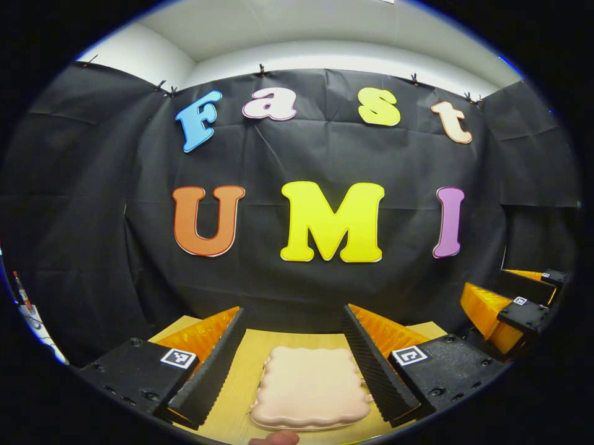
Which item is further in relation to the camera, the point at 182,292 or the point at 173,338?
the point at 182,292

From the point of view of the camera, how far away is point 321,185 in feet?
2.04

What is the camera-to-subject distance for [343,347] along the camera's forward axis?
0.53 m

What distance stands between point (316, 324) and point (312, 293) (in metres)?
0.15

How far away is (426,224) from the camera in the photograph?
0.59 meters

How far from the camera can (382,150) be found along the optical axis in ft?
2.02

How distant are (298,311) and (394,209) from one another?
514 millimetres

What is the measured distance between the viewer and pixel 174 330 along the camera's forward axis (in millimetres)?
508

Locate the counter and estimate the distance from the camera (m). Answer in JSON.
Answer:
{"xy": [249, 364], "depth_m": 0.419}

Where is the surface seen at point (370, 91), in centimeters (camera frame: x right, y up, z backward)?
(31.6, 64.7, -62.3)

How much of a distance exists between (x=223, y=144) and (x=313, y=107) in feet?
1.24

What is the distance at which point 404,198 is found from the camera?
607mm

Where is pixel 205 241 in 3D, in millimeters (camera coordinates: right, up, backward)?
(-329, -79, -646)

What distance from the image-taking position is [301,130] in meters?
0.63

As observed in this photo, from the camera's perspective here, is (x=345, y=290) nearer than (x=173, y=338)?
No

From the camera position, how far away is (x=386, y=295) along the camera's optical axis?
0.59 meters

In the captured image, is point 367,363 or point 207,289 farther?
point 207,289

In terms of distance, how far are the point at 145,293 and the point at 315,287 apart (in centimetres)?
73.3
